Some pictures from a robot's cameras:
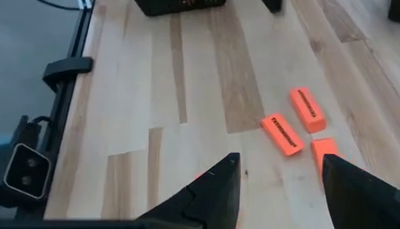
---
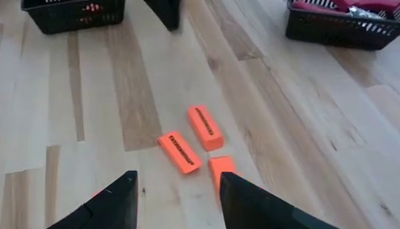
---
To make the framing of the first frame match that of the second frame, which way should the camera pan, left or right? right
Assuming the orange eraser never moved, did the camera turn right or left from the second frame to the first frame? left
